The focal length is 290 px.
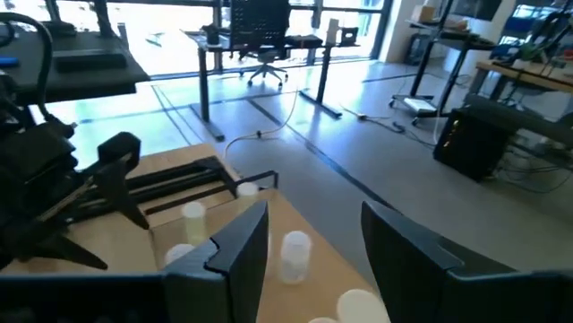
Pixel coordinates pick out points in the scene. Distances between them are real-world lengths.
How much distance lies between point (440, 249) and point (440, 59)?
5.70 metres

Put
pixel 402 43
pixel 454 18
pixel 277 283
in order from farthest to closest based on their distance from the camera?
pixel 402 43
pixel 454 18
pixel 277 283

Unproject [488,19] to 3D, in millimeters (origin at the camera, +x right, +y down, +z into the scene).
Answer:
(1851, -1339, 2711)

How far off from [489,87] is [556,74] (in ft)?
2.67

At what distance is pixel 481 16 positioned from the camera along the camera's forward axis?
9.013 ft

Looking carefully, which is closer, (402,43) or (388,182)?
(388,182)

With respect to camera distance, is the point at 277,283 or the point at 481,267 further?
the point at 277,283

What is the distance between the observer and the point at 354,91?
13.330ft

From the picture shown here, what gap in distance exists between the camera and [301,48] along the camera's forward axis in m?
2.62

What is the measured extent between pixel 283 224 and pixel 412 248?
361 millimetres

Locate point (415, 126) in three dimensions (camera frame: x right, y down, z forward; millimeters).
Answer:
(1395, -387, 3269)

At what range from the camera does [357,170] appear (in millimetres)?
2433

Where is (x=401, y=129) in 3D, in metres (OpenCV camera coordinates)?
(1.195, -0.345, 3.171)

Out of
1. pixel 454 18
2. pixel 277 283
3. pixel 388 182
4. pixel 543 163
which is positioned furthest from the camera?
pixel 454 18

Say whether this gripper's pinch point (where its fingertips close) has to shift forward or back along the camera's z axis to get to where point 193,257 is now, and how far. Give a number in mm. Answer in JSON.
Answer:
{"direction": "back", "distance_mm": 45}

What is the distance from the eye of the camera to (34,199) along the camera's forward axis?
272mm

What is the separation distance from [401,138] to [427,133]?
1.304ft

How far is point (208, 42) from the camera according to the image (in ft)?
7.21

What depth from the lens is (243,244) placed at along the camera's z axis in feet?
0.23

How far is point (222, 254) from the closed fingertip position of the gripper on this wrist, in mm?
51

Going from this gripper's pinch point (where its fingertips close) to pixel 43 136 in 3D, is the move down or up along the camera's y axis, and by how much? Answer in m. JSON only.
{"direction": "up", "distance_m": 0.041}

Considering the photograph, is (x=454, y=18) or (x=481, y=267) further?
(x=454, y=18)

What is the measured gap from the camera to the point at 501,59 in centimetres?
255.2

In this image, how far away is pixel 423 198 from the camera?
2193 mm

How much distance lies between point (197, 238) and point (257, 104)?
3.05m

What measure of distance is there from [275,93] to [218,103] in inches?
31.15

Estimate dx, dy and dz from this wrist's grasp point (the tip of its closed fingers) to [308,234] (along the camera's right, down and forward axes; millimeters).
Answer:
(12, 86, 304)
